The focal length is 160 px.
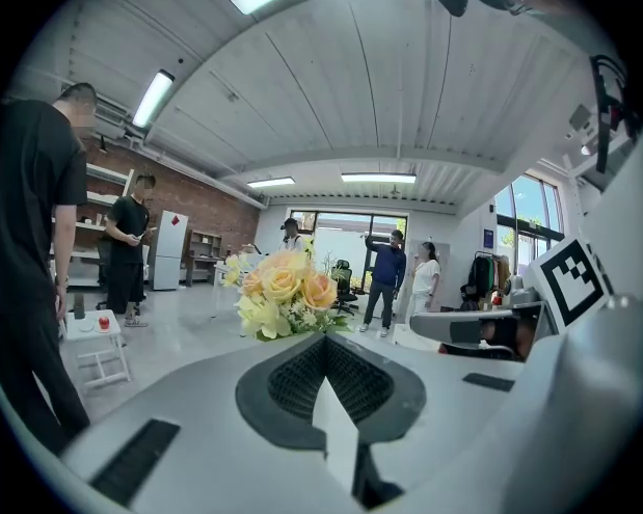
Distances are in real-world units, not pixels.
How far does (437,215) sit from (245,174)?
14.825 ft

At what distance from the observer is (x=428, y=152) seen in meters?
1.67

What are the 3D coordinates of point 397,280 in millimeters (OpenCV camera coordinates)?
(1196, 379, 2320)

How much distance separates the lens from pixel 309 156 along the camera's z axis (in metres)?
2.31

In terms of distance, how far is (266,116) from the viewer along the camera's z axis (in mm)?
1601

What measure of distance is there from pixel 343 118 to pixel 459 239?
141.71 inches

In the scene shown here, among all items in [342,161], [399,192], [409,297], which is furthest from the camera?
[409,297]

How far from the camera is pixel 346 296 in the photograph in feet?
10.01

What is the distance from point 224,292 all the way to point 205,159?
2.92 m

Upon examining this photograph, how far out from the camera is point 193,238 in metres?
2.99

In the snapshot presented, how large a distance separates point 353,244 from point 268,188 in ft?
9.32

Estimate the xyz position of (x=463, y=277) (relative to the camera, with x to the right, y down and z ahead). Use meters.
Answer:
(3.298, 0.487, 2.887)

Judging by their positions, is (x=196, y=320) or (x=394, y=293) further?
(x=394, y=293)

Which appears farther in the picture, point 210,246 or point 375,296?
point 210,246

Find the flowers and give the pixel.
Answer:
(282, 295)

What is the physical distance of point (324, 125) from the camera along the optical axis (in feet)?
5.58

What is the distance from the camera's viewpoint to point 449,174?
80.88 inches

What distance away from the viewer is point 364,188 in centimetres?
335.4
